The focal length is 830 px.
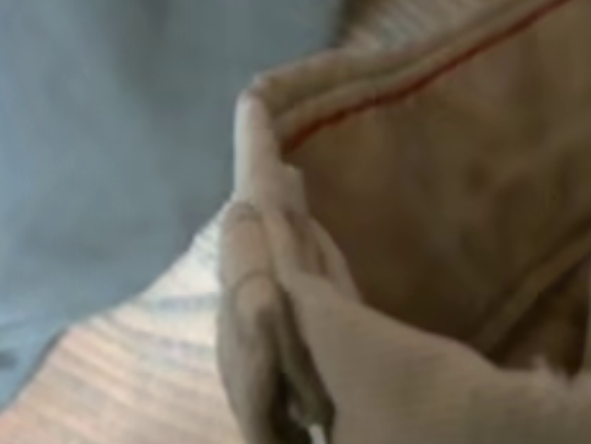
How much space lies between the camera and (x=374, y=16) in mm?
188

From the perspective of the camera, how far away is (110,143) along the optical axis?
0.594 ft

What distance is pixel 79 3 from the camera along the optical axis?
163 millimetres

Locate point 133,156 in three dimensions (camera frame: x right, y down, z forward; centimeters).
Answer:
(-3.2, -1.4, 18.3)

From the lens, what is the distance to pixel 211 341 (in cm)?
24.2

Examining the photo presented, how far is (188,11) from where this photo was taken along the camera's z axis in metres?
0.165

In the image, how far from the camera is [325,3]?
0.165 meters

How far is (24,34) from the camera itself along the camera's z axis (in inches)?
6.63

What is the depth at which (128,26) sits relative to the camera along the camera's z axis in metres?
0.166

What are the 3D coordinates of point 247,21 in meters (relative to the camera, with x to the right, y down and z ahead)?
(-0.008, -0.039, 0.166)

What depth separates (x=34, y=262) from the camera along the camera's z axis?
0.665ft

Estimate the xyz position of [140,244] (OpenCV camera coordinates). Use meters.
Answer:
(-0.034, 0.005, 0.197)
